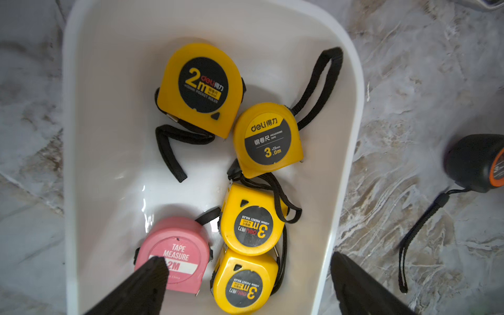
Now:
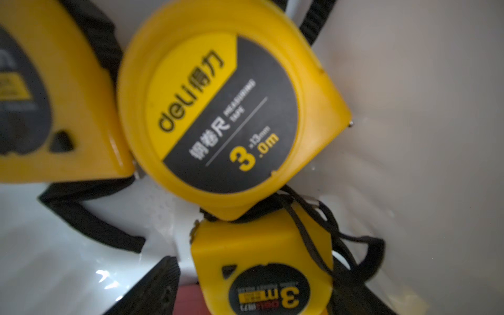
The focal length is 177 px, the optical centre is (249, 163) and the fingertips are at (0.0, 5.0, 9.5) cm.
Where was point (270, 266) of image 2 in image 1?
[261, 208]
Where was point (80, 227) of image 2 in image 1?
[164, 152]
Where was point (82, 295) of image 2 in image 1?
[129, 193]
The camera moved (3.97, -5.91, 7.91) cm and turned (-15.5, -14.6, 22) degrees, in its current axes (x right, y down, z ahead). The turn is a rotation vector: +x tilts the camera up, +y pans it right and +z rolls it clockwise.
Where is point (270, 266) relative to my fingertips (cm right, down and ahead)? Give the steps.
Same point in image 1: (261, 208)
Lens distortion: small
Without the rotation = (261, 208) rotated by (15.5, 14.6, -22) degrees = (314, 144)
Disparity in y = 144 - 266 = -122 px
Pixels from centre = 144 - 163 = -19 px
Depth = (focal length · move down - pixels from centre · move ahead) / disparity = (177 · (-5.91) - (-19) · 7.91) / (-122) = (-1046.07 - (-150.29)) / (-122) = -895.78 / (-122) = 7.3 cm
Right of the camera ≈ 0.9 cm
Down from the camera ≈ 4.0 cm
From the fingertips = (right, down, depth) - fingertips = (0.9, 4.0, 7.3) - (0.0, 5.0, 9.5) = (0.9, -1.0, -2.2) cm
If I closed now, would that point be between the fingertips? no
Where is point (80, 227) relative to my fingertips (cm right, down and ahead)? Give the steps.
Same point in image 1: (164, 152)
Lens distortion: small
Without the rotation = (164, 152) rotated by (15.5, 14.6, -22) degrees = (205, 129)
Disparity in x = 205 - 80 = 125 px
Pixels from centre = 205 - 249 = -44 px
Depth = (focal length · move right - pixels from centre · move ahead) / disparity = (177 · 3.97 - (-44) · 7.91) / 125 = (702.69 - (-348.04)) / 125 = 1050.73 / 125 = 8.4 cm
Right of the camera ≈ -8.0 cm
Down from the camera ≈ 2.8 cm
From the fingertips = (right, down, depth) - fingertips = (-8.0, 2.8, 8.4) - (0.0, 5.0, 9.5) = (-8.0, -2.2, -1.1) cm
If I closed now, would that point be between the fingertips? no
